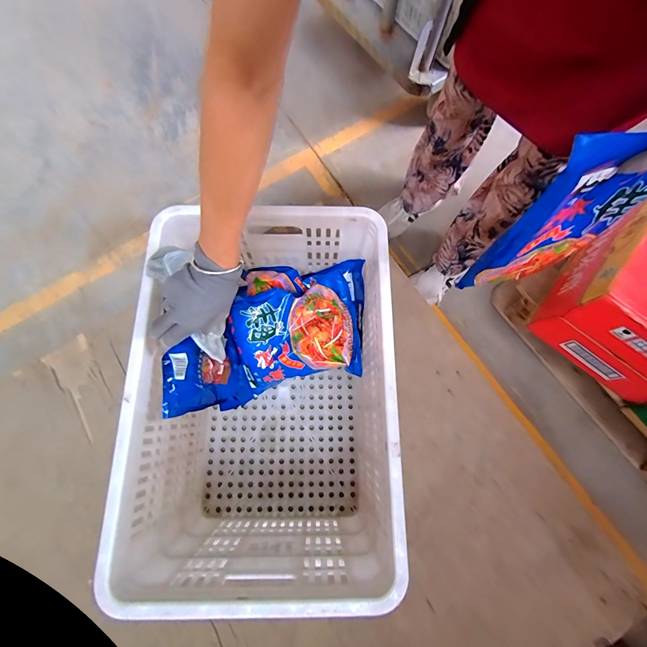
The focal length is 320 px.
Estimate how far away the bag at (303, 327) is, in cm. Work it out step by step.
Edges: (226, 327), (361, 327)
True size ≈ 26.3 cm
Size in the image = 361 - 226 = 135 px
Depth = focal length × true size / size in the image = 320 × 26.3 / 135 = 62.3 cm
